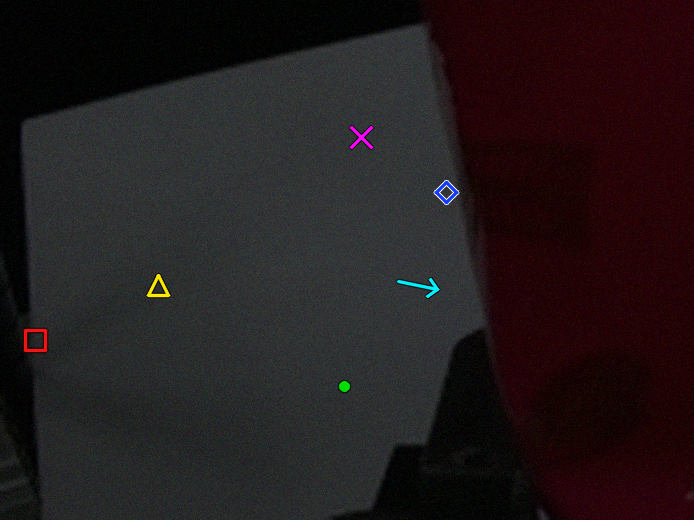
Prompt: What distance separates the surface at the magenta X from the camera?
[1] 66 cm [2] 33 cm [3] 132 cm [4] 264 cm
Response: 2

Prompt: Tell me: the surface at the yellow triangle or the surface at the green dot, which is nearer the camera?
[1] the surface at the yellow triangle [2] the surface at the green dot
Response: 2

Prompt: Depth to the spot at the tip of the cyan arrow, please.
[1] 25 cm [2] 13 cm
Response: 1

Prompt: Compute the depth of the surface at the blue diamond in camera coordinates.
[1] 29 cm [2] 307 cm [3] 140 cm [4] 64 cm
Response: 1

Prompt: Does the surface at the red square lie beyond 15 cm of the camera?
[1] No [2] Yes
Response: 2

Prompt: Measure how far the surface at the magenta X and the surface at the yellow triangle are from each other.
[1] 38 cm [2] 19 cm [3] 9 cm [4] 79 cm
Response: 3

